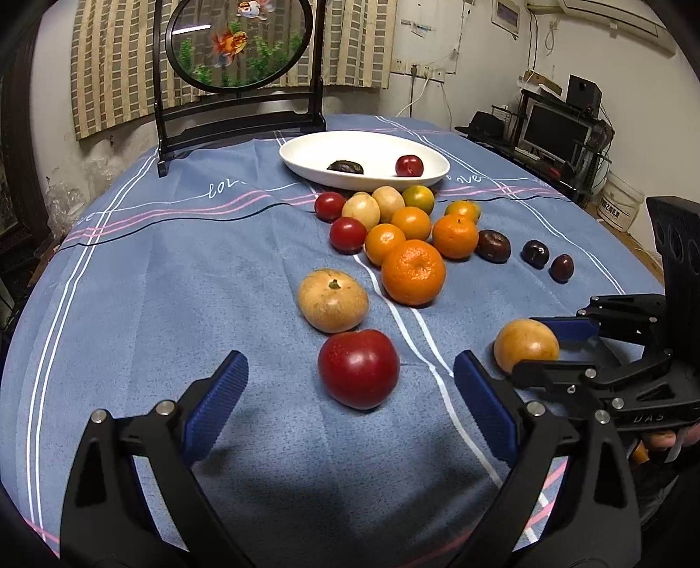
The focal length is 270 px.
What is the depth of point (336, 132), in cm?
45.8
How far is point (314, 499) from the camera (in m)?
0.092
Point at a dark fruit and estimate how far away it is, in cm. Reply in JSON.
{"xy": [346, 167], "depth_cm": 31.5}
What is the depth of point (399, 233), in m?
0.216
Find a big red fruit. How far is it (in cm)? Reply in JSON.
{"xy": [359, 368], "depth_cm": 12.0}
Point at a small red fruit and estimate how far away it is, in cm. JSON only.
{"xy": [409, 166], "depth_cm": 33.3}
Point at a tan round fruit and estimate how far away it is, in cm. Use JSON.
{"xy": [334, 299], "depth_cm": 15.9}
